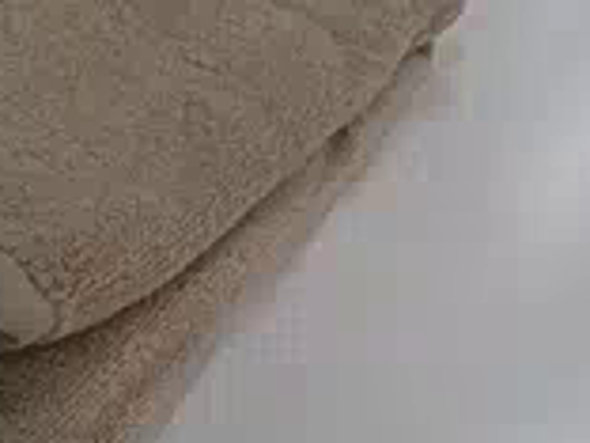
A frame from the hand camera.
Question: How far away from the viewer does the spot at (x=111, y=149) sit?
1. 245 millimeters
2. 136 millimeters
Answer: 1

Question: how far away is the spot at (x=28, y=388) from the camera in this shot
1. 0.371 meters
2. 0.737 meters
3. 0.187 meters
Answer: 3

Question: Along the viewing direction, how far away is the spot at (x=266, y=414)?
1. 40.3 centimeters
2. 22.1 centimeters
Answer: 2

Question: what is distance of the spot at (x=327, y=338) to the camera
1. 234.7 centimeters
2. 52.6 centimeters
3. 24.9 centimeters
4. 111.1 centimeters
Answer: 3

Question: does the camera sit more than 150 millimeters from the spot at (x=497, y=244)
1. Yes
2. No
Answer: 1

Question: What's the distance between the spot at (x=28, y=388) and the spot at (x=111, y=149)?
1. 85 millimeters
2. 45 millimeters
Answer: 1

